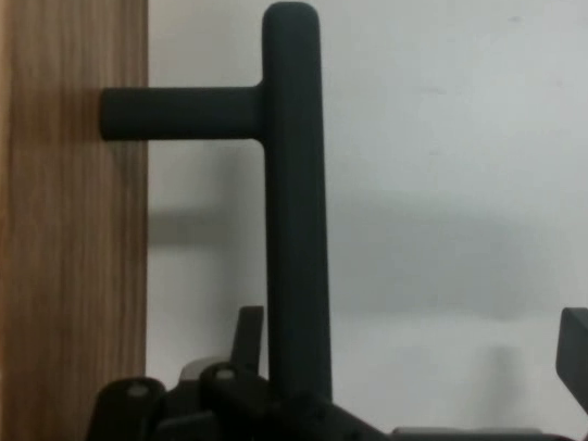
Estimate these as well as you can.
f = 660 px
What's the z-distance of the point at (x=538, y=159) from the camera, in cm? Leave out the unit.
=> 23.8
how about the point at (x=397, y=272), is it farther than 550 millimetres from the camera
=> no
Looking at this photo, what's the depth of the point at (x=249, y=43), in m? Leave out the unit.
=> 0.251
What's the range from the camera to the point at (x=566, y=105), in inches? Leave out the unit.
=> 9.4
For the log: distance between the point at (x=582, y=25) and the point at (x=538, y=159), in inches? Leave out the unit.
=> 2.1
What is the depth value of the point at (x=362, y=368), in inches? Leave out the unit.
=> 9.2
